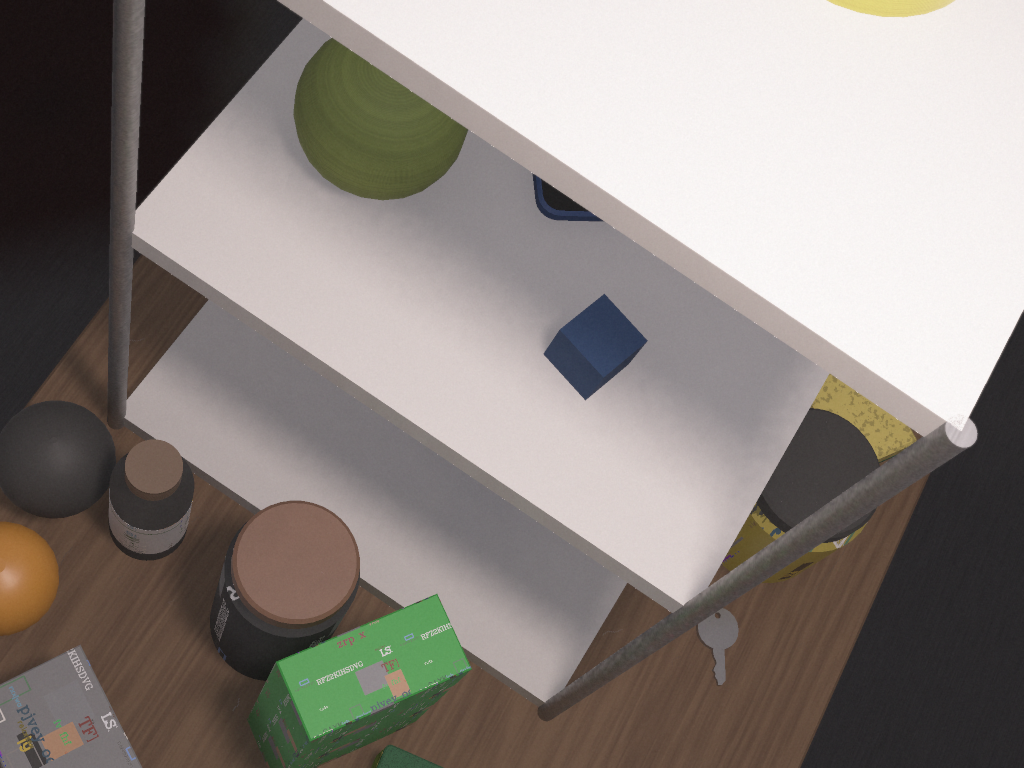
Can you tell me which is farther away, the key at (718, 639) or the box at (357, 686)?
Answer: the key
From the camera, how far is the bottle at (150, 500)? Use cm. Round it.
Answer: ~84 cm
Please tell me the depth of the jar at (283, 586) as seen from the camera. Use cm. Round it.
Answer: ~80 cm
